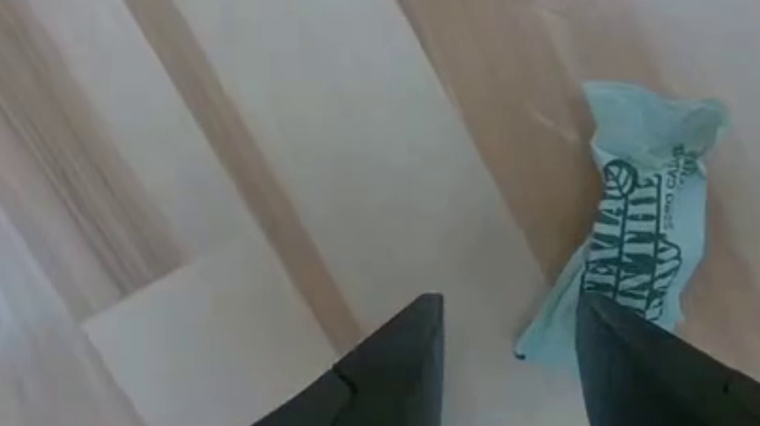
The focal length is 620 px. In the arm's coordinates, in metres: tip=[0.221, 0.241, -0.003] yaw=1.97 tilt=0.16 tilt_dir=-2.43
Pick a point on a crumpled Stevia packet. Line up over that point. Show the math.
Crumpled Stevia packet: pixel (636, 238)
Where the gripper would land: (509, 293)
Offset right in the image ≈ 0.023 m
Offset up in the image ≈ 0.012 m
Image right, in the arm's axes = (cos(yaw), sin(yaw)) = (cos(1.97), sin(1.97)) = (-0.389, 0.921)
Image up, in the arm's axes = (-sin(yaw), cos(yaw)) = (-0.921, -0.389)
Move = offset right × image right + offset up × image up = 0.023 × (-0.389, 0.921) + 0.012 × (-0.921, -0.389) = (-0.020, 0.017) m
Goal = tip + move = (0.221, 0.241) + (-0.020, 0.017) = (0.201, 0.258) m
Distance to move = √((-0.020)² + 0.017²) = 0.026 m
Lined up before the move (within 0.02 m)? 0.026 ≥ 0.02, so no
